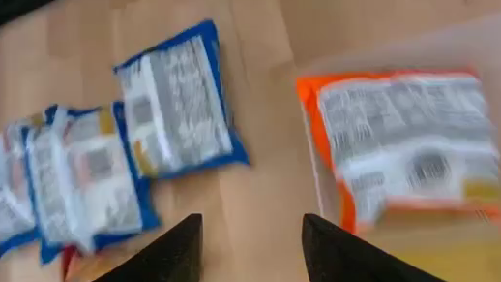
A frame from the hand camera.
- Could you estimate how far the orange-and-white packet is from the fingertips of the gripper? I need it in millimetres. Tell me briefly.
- That's about 135 mm.
